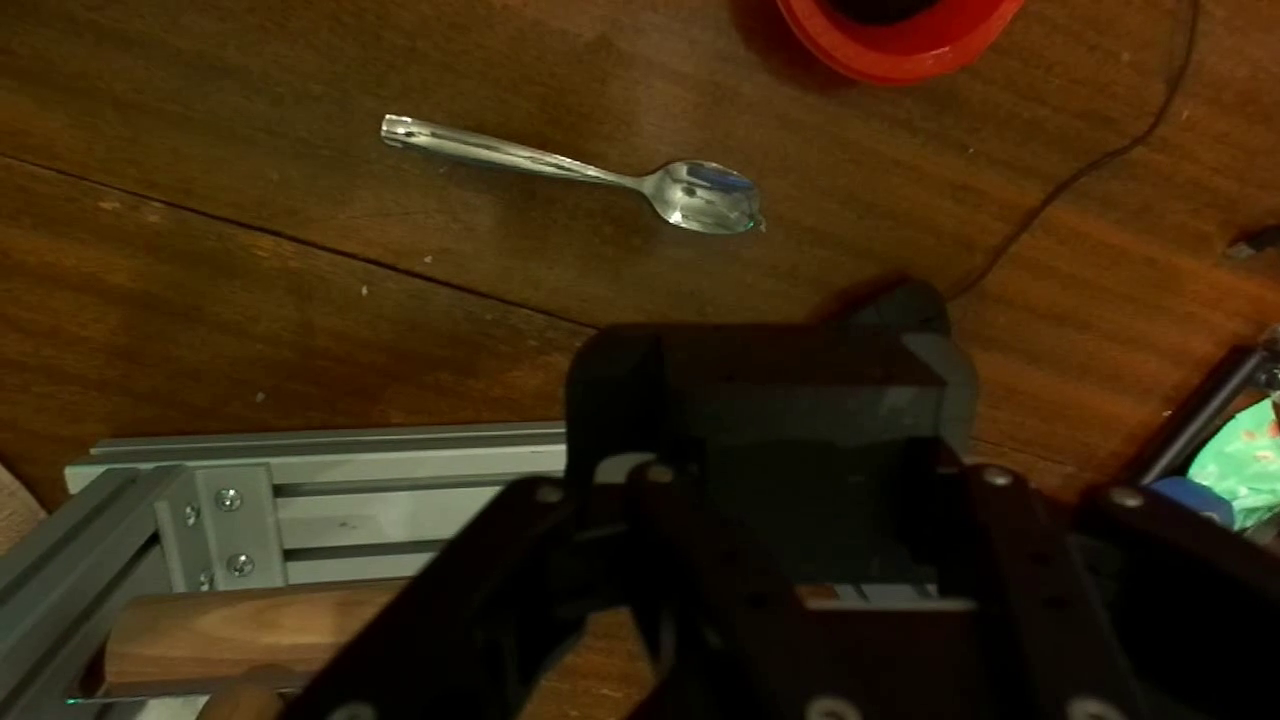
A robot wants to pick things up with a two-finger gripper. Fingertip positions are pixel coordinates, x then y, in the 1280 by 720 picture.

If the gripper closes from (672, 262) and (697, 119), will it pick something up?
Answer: Yes

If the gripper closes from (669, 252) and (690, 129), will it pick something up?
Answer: Yes

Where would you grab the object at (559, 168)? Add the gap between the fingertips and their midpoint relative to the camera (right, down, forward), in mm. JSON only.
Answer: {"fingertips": [[616, 205], [625, 152]], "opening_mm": 30, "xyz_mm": [-14, -104, 416]}

